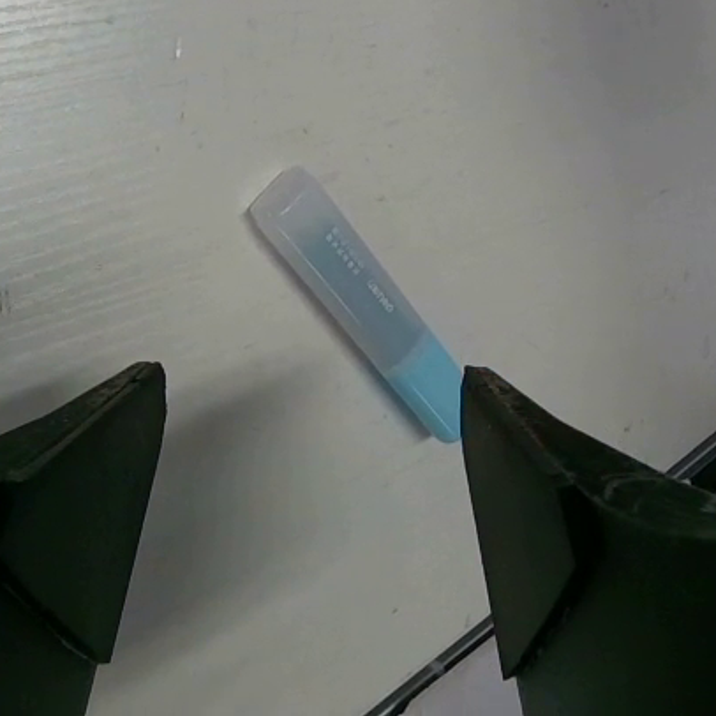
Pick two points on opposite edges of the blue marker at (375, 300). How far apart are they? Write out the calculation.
Physical size ≈ 2.2 cm
Endpoints: (342, 327), (394, 285)
Size in pixels = √((394 − 342)² + (327 − 285)²) = 67 px
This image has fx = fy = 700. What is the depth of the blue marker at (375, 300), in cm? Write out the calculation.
Distance from the camera = focal length × physical size ÷ size in pixels = 700 × 2.2 ÷ 67 = 23.0 cm
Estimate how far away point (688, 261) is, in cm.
36.3
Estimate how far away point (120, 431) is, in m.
0.121
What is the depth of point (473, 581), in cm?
29.8
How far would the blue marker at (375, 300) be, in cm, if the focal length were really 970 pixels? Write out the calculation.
Distance from the camera = focal length × physical size ÷ size in pixels = 970 × 2.2 ÷ 67 = 31.9 cm
